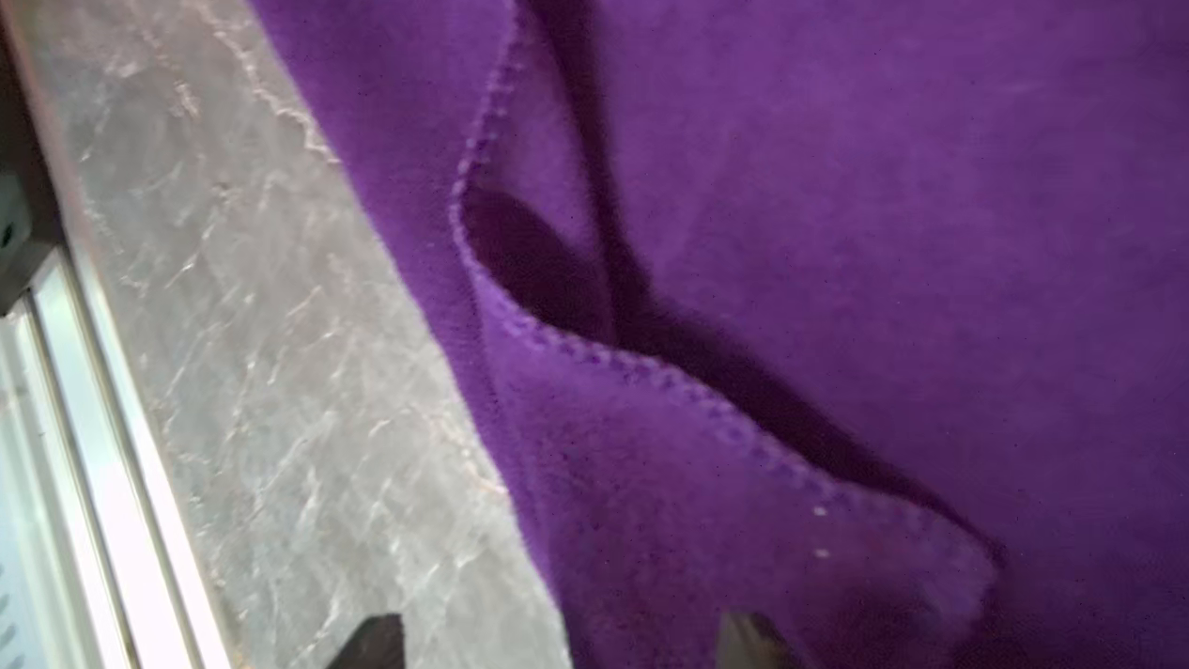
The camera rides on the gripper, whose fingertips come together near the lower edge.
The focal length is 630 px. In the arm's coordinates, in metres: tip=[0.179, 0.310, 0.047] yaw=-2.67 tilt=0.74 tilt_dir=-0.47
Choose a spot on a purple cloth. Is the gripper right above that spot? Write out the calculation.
Purple cloth: at (930, 263)
Spot straight below the gripper: (618, 605)
Offset right in the image ≈ 0.053 m
Offset up in the image ≈ 0.057 m
Image right, in the arm's axes = (cos(yaw), sin(yaw)) = (cos(-2.67), sin(-2.67)) = (-0.891, -0.454)
Image up, in the arm's axes = (-sin(yaw), cos(yaw)) = (0.454, -0.891)
Move = offset right * image right + offset up * image up = 0.053 * (-0.891, -0.454) + 0.057 * (0.454, -0.891) = (-0.021, -0.075) m
Target = tip + move = (0.179, 0.310) + (-0.021, -0.075) = (0.158, 0.235) m
Length of the move = sqrt((-0.021)^2 + (-0.075)^2) = 0.078 m
Lined up (within 0.02 m)? 0.078 >= 0.02, so no
